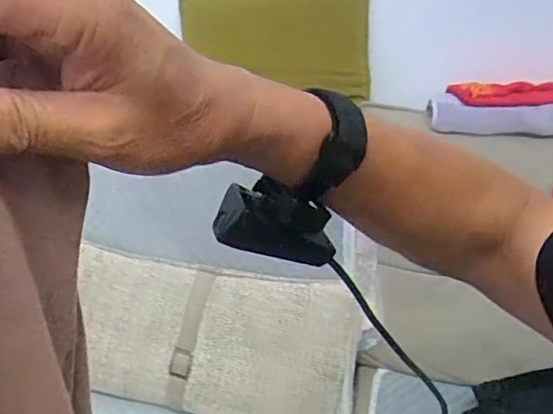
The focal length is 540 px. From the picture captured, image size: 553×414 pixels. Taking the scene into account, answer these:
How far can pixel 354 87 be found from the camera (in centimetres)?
120.4

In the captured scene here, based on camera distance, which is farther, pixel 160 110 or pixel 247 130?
pixel 247 130

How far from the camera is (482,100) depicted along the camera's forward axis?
1.088m

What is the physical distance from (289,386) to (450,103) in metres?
0.638

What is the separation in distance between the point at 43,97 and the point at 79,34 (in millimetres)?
30

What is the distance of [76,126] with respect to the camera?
0.202 m

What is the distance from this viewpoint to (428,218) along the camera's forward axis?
1.154 ft

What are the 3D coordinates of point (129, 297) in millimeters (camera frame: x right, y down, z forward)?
(-292, 180, 1075)

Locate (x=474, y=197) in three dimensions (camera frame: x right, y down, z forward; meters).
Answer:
(0.127, -0.006, 0.350)

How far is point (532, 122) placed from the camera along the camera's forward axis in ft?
3.487

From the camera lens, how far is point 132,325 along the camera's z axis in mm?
1063

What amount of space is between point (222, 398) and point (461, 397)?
458 millimetres

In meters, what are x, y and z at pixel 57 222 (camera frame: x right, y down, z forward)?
(-0.097, 0.007, 0.240)

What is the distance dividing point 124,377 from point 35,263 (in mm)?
902

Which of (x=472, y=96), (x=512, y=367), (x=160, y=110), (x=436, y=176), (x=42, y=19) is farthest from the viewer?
(x=472, y=96)

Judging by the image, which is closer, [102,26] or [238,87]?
[102,26]

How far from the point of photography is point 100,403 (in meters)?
1.064

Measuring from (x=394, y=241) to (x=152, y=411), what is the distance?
2.776ft

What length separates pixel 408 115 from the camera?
3.900 feet

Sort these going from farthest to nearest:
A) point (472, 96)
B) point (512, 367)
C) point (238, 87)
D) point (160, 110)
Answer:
point (472, 96) → point (512, 367) → point (238, 87) → point (160, 110)

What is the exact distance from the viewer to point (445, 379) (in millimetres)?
1062

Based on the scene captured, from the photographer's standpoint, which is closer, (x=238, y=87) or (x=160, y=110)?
(x=160, y=110)

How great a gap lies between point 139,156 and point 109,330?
0.923m
